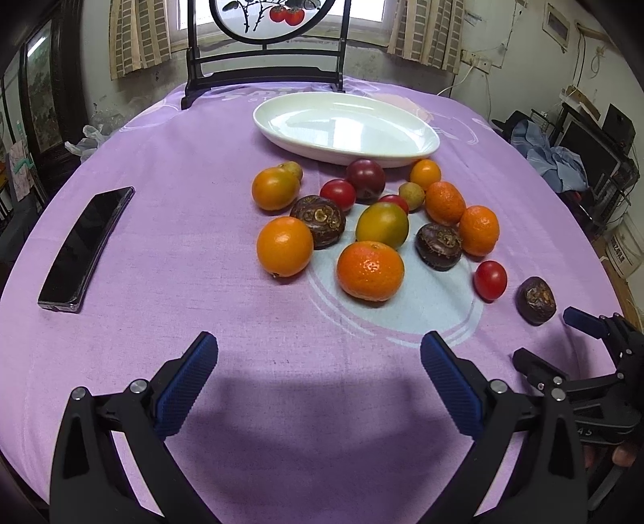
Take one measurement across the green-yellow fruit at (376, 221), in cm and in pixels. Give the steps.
Physical span ≈ 3.8 cm
Endpoints: (359, 218), (409, 229)
Span in pixels = √((409 - 359)² + (229 - 218)²) = 51 px
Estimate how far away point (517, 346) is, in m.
0.143
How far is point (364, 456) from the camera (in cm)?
10.2
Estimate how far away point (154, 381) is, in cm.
6.7
